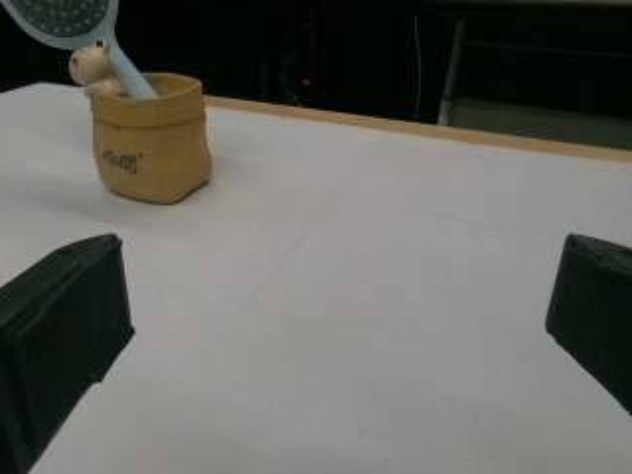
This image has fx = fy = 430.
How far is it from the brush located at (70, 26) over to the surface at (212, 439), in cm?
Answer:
Estimated: 27.5 cm.
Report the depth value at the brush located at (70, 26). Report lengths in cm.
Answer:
It's 27.7 cm away.
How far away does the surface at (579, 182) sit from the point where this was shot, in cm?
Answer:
Somewhere near 33.6 cm.
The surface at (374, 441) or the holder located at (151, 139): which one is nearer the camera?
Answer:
The surface at (374, 441), I think.
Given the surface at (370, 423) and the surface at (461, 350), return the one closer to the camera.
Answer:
The surface at (370, 423) is in front.
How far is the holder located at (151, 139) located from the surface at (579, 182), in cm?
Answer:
~31.8 cm
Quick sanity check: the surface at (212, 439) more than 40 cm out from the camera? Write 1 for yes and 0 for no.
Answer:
0
